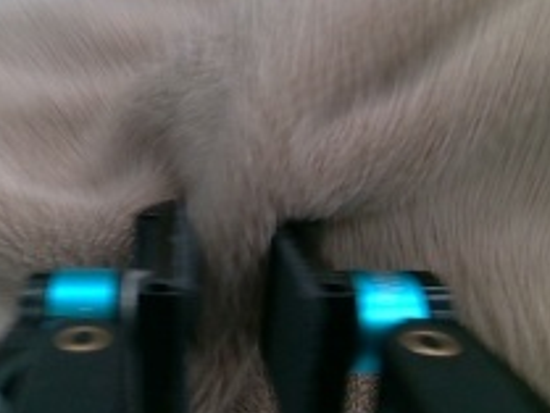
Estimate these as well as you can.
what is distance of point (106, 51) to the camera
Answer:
approximately 18.5 centimeters
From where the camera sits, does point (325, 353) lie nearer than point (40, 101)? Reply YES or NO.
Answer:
YES
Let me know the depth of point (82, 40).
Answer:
approximately 18.6 centimeters
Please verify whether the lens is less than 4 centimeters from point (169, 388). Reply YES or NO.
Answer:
NO
